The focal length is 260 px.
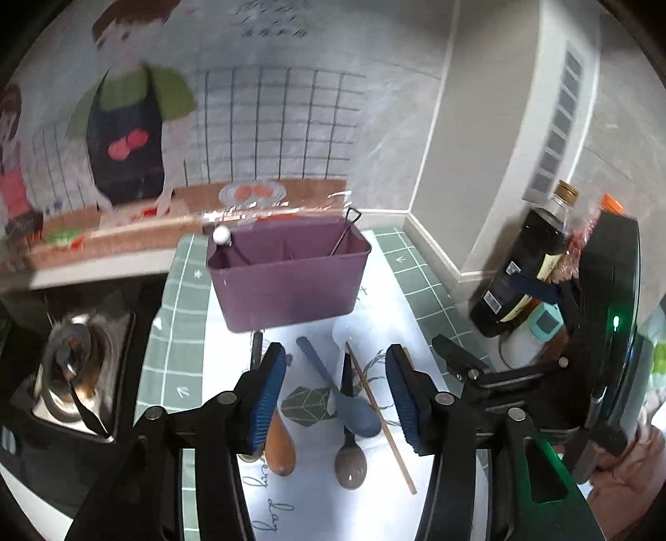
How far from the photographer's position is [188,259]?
1.232 feet

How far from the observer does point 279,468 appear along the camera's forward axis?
0.198 metres

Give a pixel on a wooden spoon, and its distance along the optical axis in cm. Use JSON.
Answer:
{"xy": [281, 445], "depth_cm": 21.5}

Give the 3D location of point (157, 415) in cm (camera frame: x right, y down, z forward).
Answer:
(-5.9, 4.5, 6.1)

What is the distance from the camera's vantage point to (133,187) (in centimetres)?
32.5

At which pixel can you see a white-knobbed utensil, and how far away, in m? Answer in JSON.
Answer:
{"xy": [222, 235], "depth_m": 0.279}

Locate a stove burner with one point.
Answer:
(71, 366)

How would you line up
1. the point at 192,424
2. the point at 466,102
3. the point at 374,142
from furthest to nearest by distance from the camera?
the point at 374,142 → the point at 466,102 → the point at 192,424

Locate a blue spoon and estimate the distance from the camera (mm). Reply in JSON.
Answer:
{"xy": [350, 408], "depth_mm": 250}

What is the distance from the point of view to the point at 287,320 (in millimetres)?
329

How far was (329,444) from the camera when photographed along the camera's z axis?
0.755 ft

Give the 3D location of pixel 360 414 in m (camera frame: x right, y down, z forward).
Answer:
(0.028, 0.138, 0.239)

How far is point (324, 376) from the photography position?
0.955 feet

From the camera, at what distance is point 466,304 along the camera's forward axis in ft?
1.346

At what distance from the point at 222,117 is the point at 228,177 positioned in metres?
0.106

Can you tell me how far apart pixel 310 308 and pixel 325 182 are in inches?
9.23

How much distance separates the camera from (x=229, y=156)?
0.352 meters

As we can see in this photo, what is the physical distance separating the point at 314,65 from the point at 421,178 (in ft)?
0.967

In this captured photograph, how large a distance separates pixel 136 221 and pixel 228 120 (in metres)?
0.258

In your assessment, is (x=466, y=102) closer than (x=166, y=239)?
Yes

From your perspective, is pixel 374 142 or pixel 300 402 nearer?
pixel 300 402

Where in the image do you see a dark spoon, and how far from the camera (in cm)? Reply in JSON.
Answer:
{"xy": [351, 462], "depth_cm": 21.5}

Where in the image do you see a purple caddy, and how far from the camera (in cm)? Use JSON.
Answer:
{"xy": [287, 279], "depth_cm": 28.2}
